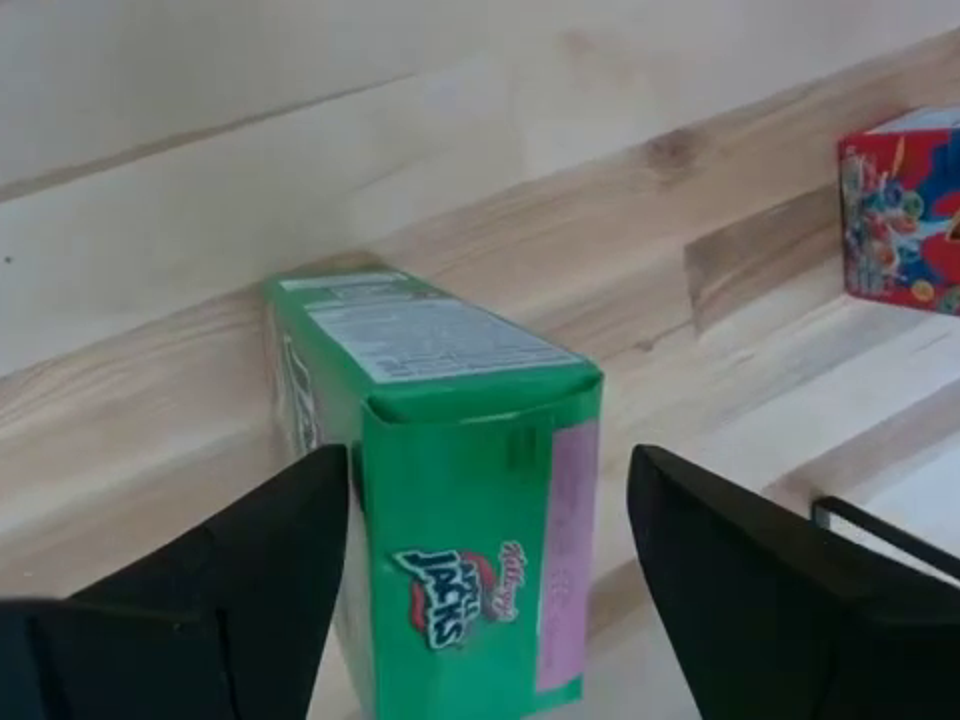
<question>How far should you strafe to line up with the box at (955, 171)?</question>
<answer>7.0 inches to the right.</answer>
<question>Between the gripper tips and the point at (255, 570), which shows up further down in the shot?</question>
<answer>The point at (255, 570) is further down in the shot.</answer>
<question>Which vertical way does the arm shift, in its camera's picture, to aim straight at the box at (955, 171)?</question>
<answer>Needs to go up.</answer>
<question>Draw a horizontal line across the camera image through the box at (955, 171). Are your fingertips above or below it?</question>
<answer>The fingertips appear below the box at (955, 171) in the camera image.</answer>
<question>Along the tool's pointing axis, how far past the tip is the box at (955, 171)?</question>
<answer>5.7 inches along the approach axis.</answer>
